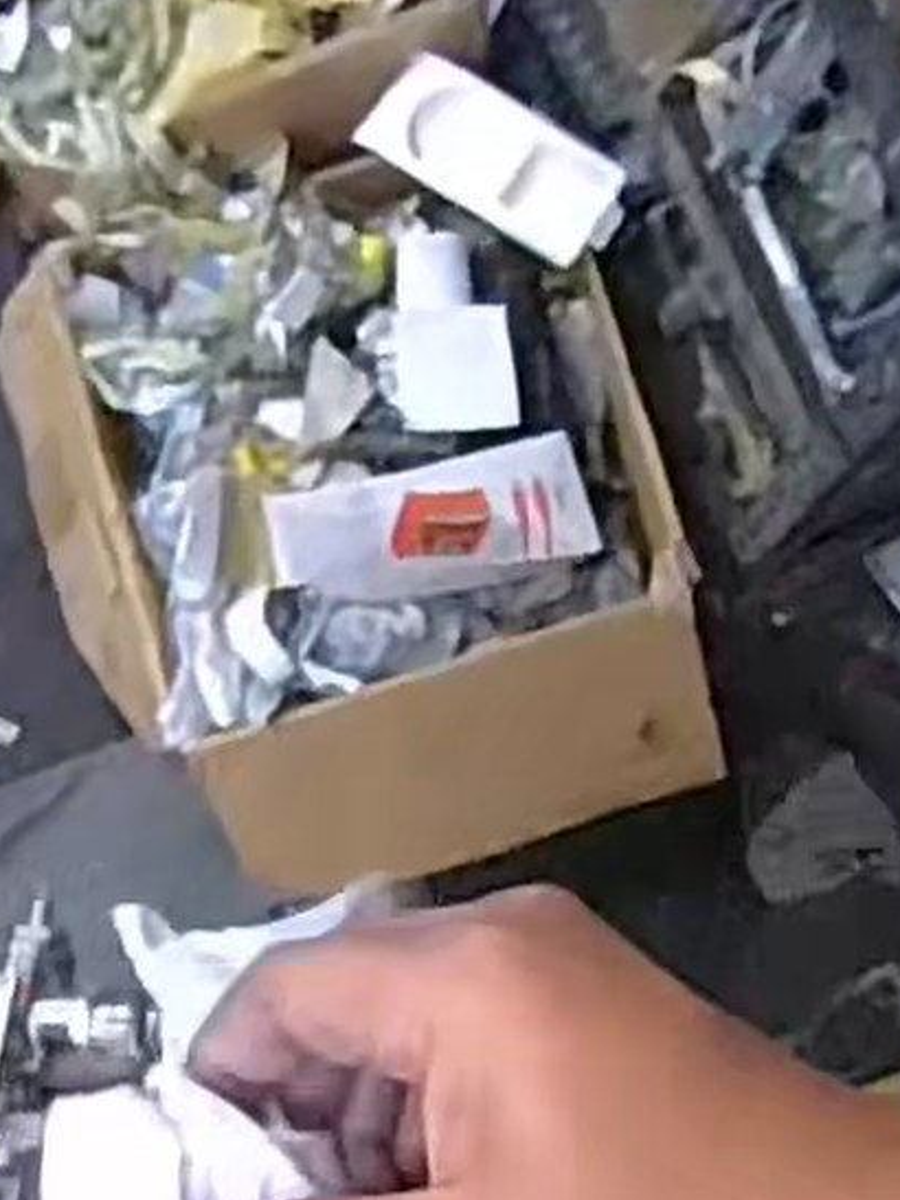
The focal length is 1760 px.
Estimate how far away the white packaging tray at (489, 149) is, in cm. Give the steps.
Endpoints: (385, 91), (614, 233)
Real size ~ 17.8 cm
Size in pixels = sqrt((614 - 385)**2 + (233 - 91)**2) = 269 px
Distance from the camera = focal length * real size / size in pixels = 1760 * 17.8 / 269 = 116.5 cm
